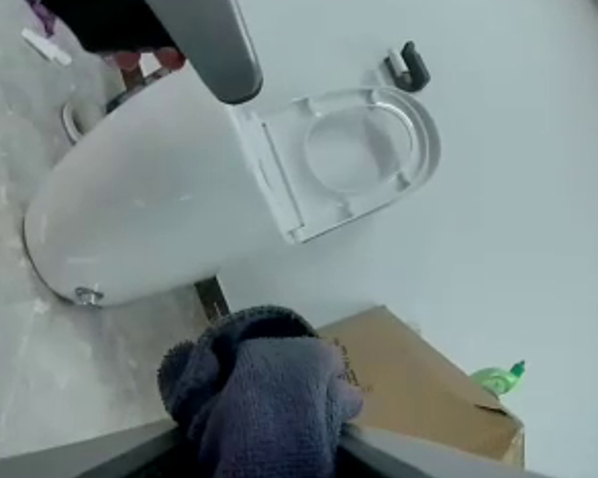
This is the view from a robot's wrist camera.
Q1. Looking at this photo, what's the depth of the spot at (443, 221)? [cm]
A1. About 112.0cm

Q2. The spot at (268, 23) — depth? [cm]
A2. About 112.0cm

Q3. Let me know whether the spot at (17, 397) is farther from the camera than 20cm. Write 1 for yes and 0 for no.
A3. 1

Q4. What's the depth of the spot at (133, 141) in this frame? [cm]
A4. About 36.3cm

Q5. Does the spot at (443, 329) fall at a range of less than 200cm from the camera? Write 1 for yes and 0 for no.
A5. 1

